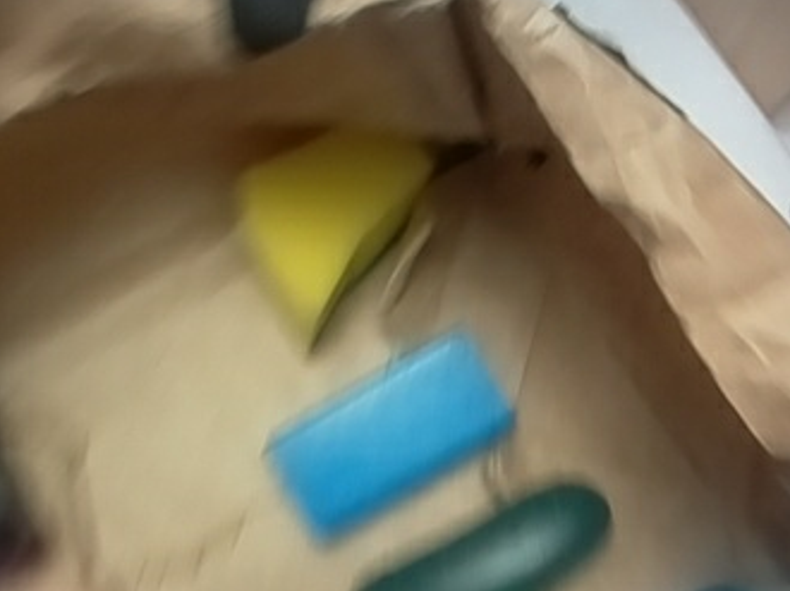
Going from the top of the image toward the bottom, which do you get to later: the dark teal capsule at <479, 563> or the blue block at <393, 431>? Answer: the dark teal capsule
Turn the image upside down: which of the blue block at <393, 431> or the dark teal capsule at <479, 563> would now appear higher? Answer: the dark teal capsule
